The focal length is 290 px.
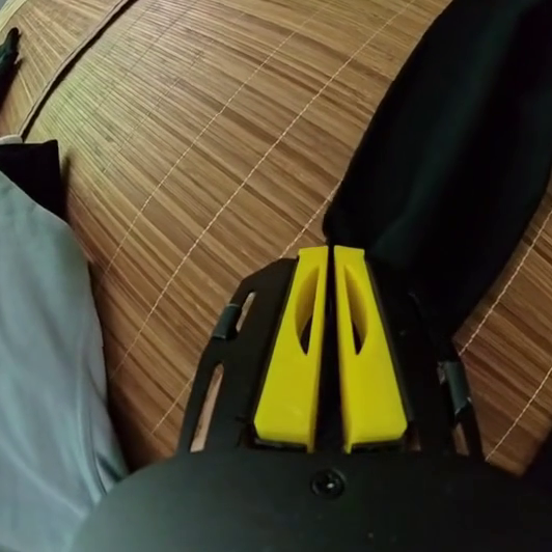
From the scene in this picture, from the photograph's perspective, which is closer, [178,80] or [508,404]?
[508,404]

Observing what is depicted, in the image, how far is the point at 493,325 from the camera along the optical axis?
6.25 inches

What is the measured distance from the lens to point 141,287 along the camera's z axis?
22.8 centimetres

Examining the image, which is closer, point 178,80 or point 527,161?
point 527,161

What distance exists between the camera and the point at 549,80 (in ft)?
0.432

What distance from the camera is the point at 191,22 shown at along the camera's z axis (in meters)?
0.228

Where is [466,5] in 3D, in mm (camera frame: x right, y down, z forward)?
(160, -244, 153)

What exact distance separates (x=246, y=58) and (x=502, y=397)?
334mm

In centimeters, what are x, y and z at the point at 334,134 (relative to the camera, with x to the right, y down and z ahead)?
(3.9, -10.1, 19.1)

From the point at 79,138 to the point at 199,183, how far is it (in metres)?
0.174

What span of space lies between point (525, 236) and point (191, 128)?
0.269 meters

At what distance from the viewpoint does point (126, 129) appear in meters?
0.238

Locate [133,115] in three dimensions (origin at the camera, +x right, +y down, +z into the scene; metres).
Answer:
(-0.140, -0.145, 0.237)

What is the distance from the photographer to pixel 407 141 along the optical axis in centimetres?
17.1

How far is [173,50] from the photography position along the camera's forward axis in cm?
23.0

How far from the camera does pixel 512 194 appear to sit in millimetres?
149

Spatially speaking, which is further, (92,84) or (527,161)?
(92,84)

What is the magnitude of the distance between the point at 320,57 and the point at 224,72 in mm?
82

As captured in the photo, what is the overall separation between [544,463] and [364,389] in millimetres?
218

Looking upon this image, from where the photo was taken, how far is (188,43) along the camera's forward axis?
227 mm

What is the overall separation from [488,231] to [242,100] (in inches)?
8.18
